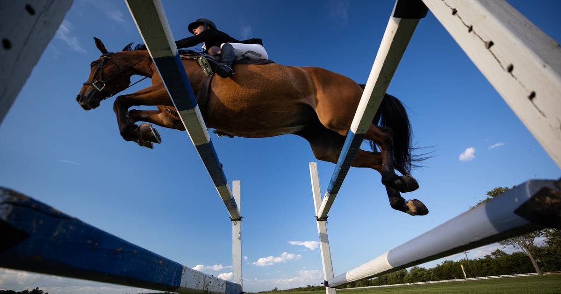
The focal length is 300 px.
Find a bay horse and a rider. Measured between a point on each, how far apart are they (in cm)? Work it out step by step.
Bay horse: pixel (264, 111), depth ≈ 238.7 cm
Rider: pixel (220, 46), depth ≈ 264.4 cm
Gap in the image plane ≈ 71.2 cm
Depth gap = 264.4 − 238.7 = 25.7 cm
Total distance = √(gap in the image plane² + depth gap²) = √(71.2² + 25.7²) = 75.7 cm
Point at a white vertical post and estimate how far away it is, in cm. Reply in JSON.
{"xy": [236, 240], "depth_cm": 376.4}
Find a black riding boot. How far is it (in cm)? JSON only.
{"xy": [217, 65], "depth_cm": 218.3}
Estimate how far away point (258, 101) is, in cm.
233.1
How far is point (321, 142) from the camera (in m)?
2.91
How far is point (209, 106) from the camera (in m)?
2.38
